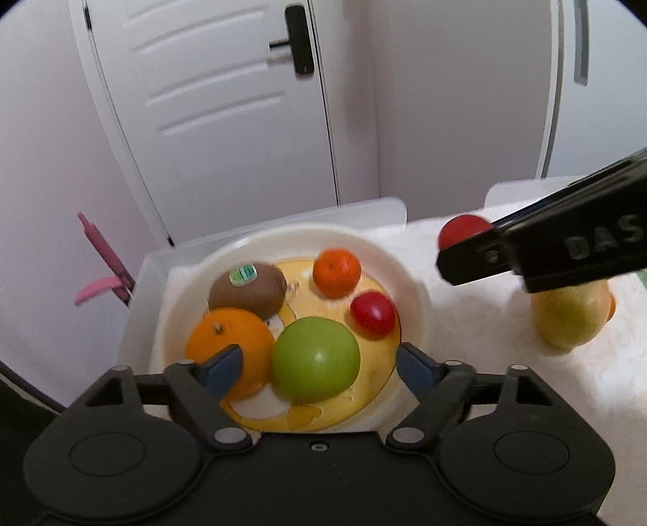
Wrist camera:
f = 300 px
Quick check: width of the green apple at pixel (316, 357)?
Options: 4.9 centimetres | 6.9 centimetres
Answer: 4.9 centimetres
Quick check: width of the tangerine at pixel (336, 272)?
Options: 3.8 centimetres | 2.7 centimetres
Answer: 3.8 centimetres
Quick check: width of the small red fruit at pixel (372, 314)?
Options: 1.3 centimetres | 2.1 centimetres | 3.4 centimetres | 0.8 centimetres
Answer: 3.4 centimetres
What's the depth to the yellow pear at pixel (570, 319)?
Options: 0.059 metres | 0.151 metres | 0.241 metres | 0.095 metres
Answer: 0.151 metres
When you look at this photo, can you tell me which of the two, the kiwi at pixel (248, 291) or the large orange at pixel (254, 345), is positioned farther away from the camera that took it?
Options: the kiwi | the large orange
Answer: the kiwi
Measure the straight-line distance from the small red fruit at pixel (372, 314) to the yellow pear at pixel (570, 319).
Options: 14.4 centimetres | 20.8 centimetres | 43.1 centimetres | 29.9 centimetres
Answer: 14.4 centimetres
